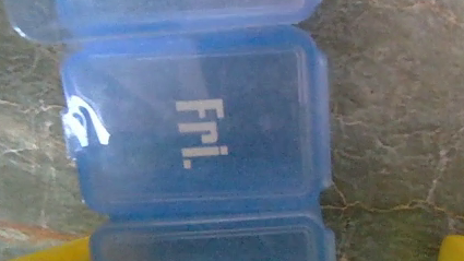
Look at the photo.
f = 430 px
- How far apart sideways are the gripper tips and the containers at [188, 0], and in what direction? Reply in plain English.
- I need to move sideways to line up with the containers at [188, 0], and the move is 1.4 cm left.
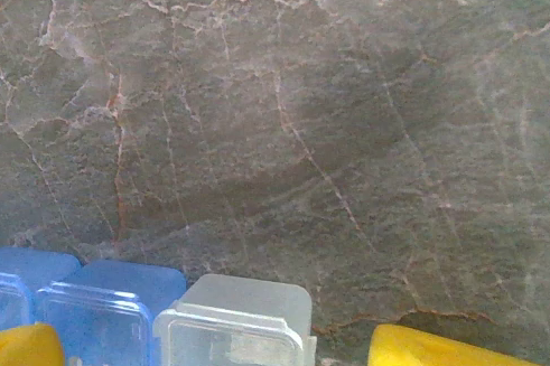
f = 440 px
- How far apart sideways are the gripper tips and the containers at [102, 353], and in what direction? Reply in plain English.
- I need to move sideways to line up with the containers at [102, 353], and the move is 2.3 cm left.
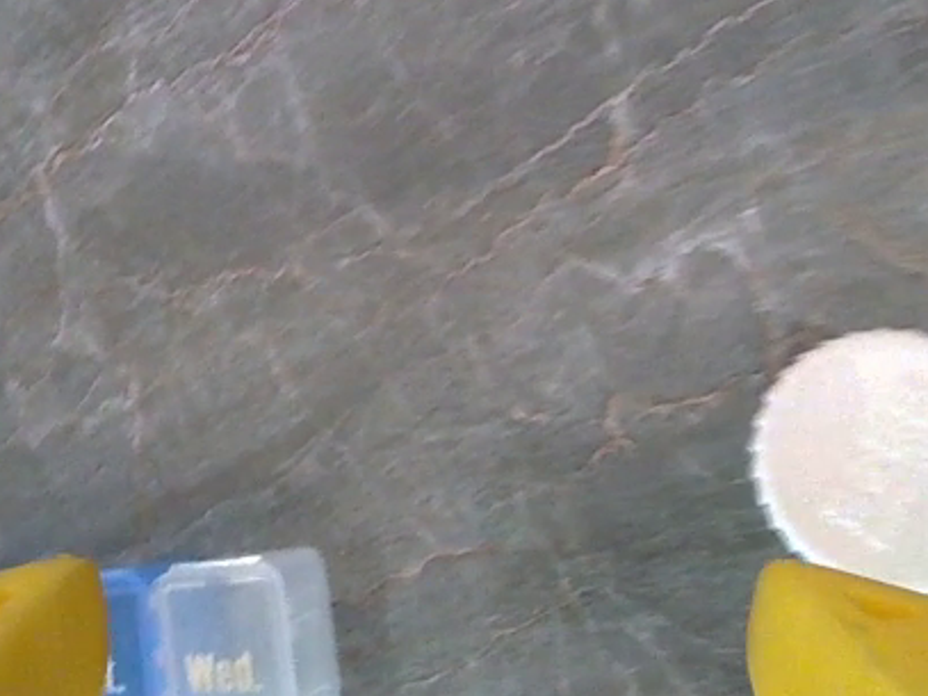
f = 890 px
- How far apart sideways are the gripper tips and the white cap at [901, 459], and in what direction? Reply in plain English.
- I need to move sideways to line up with the white cap at [901, 459], and the move is 7.3 cm right.
